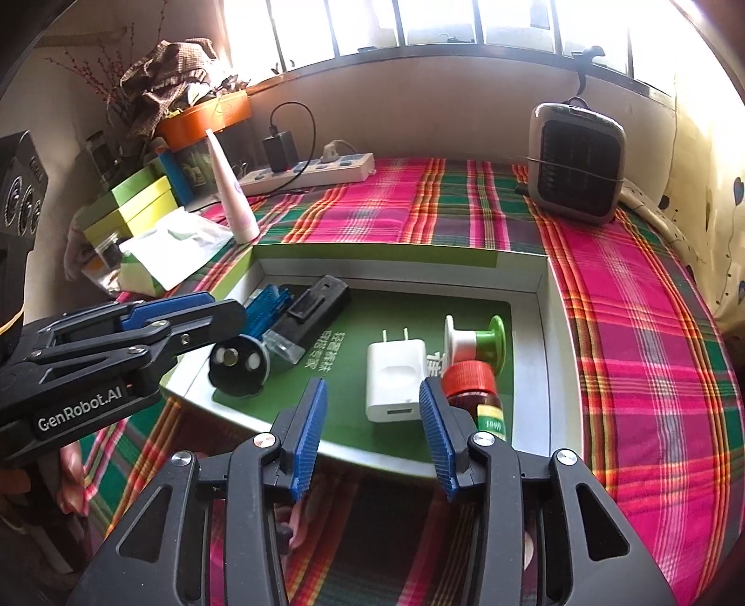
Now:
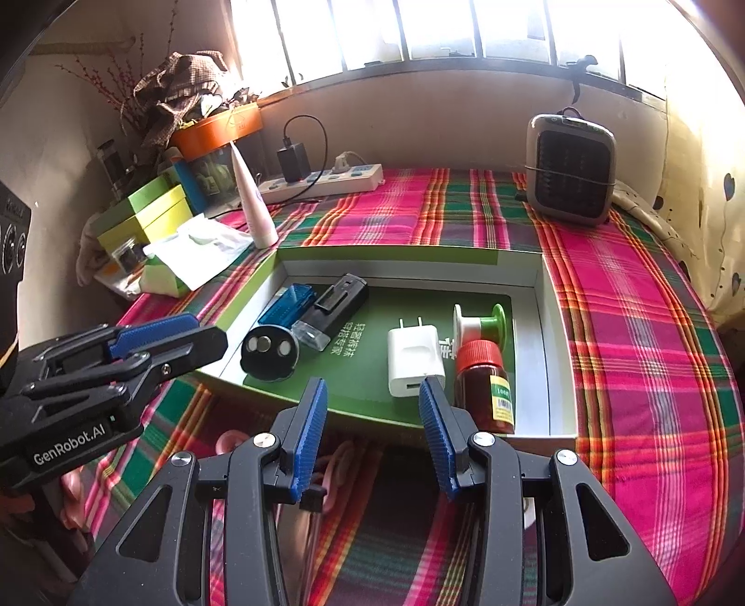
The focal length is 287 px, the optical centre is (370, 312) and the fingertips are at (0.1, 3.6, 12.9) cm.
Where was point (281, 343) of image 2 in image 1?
[249, 356]
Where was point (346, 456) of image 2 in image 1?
[316, 491]
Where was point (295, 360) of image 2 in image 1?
[265, 375]
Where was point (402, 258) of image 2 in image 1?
[390, 258]
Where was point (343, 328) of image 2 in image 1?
[320, 338]
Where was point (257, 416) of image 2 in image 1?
[226, 434]
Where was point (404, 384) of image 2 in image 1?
[384, 410]
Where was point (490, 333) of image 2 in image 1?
[485, 349]
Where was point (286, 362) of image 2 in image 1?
[254, 377]
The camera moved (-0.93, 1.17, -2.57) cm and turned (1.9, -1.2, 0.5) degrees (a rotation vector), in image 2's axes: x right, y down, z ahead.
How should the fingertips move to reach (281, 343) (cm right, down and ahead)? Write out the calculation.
In image 1: (249, 356)
Lens distortion: too large to triangulate
Depth by eye: about 19.3 cm
Right of the camera: about -6.2 cm
Down from the camera: about 2.2 cm
Offset = (right, down, depth) - fingertips = (-6.2, 2.2, 19.3) - (0.1, 3.6, 12.9) = (-6.3, -1.4, 6.4) cm
Between the fingers? no
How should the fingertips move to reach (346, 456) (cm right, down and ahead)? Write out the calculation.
In image 1: (316, 491)
Lens distortion: too large to triangulate
Depth by eye: about 13.8 cm
Right of the camera: about -1.3 cm
Down from the camera: about 7.6 cm
Offset = (right, down, depth) - fingertips = (-1.3, 7.6, 13.8) - (0.1, 3.6, 12.9) = (-1.4, 4.0, 0.9) cm
Between the fingers? no
